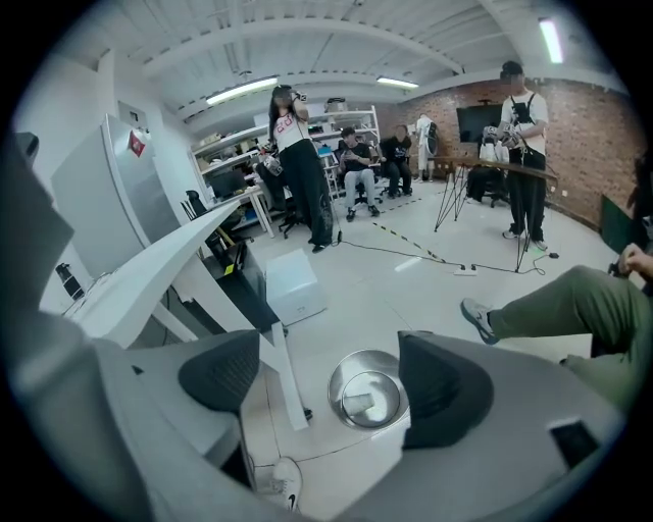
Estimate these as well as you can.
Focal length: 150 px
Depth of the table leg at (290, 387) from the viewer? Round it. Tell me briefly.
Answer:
It's roughly 54 cm from the lens.
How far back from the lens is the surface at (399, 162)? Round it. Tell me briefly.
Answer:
Close to 236 cm.
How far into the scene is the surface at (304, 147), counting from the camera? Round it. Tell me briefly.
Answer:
112 cm.
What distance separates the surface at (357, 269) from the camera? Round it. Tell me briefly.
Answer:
Roughly 124 cm.
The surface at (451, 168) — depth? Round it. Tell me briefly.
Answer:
296 cm.
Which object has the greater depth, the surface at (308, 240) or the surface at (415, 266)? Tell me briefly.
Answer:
I think the surface at (308, 240).
